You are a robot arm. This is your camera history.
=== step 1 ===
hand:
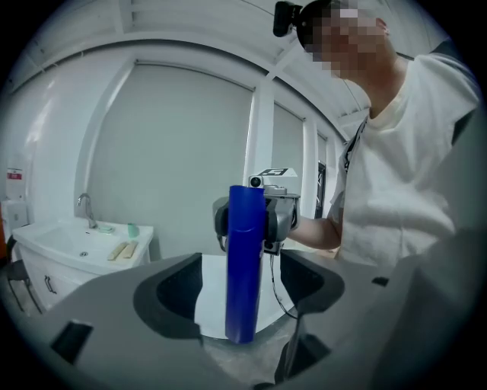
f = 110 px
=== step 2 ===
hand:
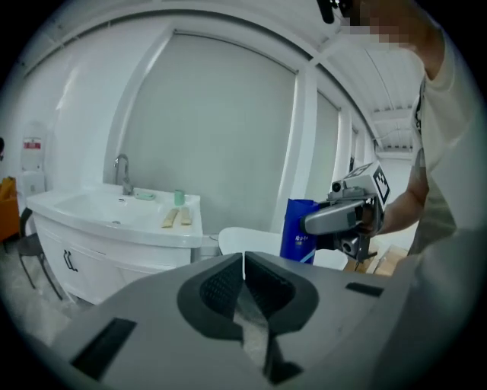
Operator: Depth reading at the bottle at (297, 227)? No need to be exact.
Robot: ~13 cm
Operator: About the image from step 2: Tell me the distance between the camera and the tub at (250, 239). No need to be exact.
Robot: ~87 cm
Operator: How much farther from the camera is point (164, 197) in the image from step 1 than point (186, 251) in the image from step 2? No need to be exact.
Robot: 54 cm
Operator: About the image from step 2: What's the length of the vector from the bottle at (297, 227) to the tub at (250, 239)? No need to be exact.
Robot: ~79 cm
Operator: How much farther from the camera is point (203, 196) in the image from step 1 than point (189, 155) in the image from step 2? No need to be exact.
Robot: 18 cm
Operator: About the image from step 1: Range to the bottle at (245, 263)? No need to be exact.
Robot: ~7 cm
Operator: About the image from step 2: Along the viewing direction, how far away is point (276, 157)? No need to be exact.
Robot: ~115 cm
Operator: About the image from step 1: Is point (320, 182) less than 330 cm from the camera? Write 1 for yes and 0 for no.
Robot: 1
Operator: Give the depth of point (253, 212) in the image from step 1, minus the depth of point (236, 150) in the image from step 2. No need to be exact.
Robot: -92 cm
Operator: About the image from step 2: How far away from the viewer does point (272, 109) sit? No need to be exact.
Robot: ~103 cm
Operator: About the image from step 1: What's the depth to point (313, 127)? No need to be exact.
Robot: ~157 cm
